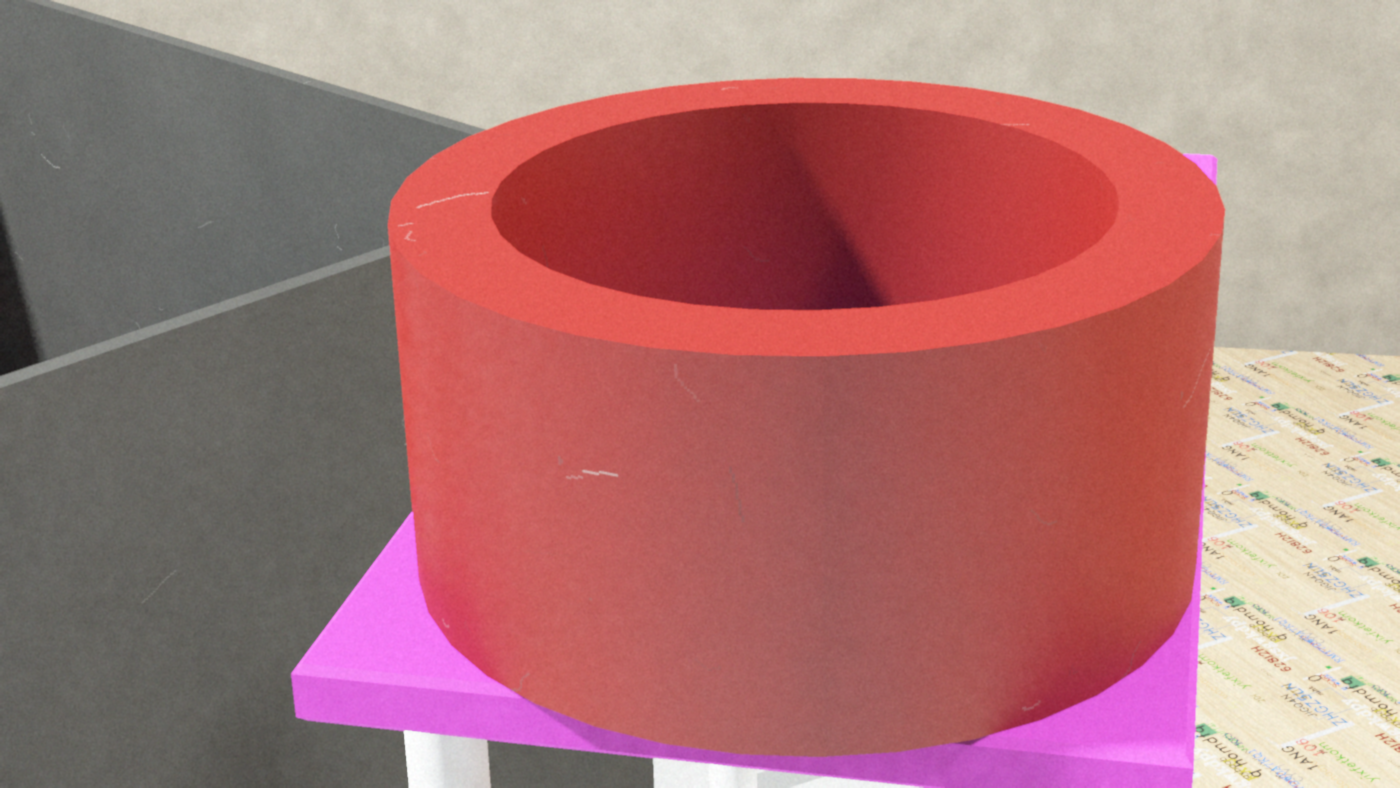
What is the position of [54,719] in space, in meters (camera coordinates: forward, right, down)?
(0.536, -0.158, 0.080)

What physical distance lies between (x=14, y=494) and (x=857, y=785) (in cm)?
32.4

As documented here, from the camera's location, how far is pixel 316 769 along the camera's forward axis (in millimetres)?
604

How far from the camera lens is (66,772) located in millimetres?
543

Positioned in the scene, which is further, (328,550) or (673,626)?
(328,550)

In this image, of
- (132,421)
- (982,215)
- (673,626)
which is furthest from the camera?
(132,421)

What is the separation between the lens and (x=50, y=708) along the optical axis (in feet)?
1.752

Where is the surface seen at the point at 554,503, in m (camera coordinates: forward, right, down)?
(0.238, -0.016, 0.012)

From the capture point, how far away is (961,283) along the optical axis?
0.304 m

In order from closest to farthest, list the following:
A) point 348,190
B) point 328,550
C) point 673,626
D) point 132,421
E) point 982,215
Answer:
point 673,626 → point 982,215 → point 132,421 → point 328,550 → point 348,190

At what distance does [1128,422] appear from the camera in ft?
0.784

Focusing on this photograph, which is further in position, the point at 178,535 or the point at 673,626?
the point at 178,535

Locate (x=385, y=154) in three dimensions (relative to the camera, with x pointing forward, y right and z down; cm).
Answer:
(70.1, -10.1, -7.7)

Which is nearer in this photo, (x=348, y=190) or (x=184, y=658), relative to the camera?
(x=184, y=658)

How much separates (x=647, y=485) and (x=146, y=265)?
2.094 ft

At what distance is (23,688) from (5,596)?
0.026 m

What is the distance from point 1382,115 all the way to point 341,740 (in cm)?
249.9

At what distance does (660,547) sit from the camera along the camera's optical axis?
234 mm

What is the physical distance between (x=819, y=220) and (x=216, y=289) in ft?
1.741

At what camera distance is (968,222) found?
0.983 ft

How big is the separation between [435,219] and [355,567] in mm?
346

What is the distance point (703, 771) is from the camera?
74.0 cm

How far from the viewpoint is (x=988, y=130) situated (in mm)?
292
